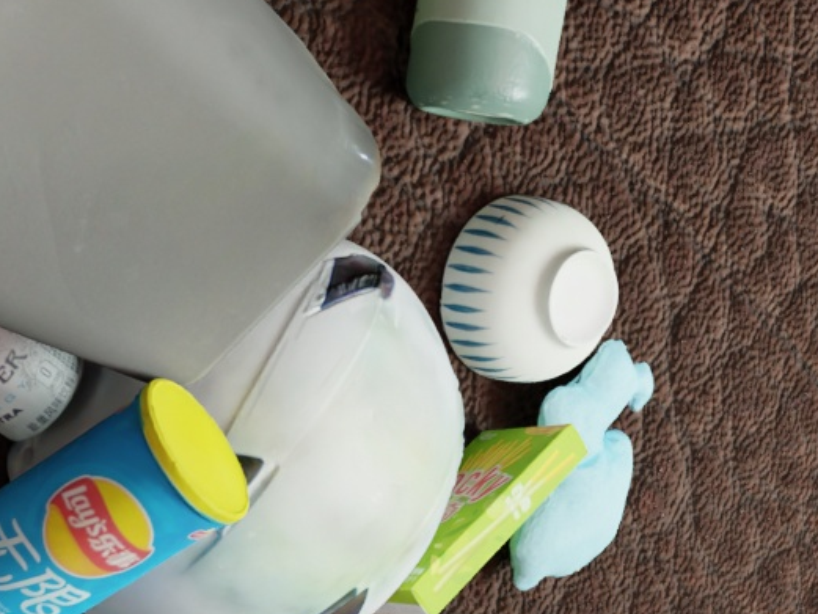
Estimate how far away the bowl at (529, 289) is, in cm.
88.5
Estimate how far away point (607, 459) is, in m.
0.92
